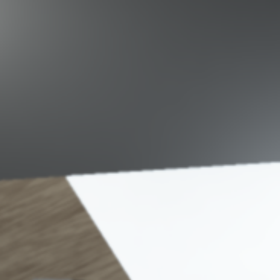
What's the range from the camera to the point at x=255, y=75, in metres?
About 0.401 metres.
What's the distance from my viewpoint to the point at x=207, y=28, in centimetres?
Somewhere near 40.4 centimetres.
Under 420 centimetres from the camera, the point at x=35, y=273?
Yes.
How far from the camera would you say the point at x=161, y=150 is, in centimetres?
I'd estimate 45.3 centimetres.
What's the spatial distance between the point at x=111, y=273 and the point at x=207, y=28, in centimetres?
Straight line: 147.4 centimetres.
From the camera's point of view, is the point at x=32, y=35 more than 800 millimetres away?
No.
